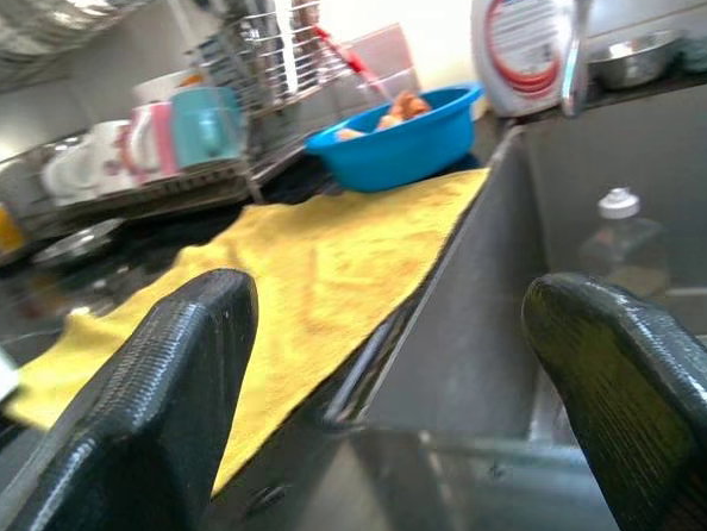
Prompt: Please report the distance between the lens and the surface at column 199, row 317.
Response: approx. 72 mm

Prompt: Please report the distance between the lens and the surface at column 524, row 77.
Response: approx. 466 mm

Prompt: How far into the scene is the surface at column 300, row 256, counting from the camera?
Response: approx. 347 mm

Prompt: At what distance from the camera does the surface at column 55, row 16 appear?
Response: approx. 618 mm

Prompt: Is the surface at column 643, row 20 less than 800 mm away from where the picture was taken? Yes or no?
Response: yes

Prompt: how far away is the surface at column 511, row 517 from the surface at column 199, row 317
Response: approx. 102 mm

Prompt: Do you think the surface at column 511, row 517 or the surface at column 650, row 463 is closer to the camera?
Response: the surface at column 650, row 463

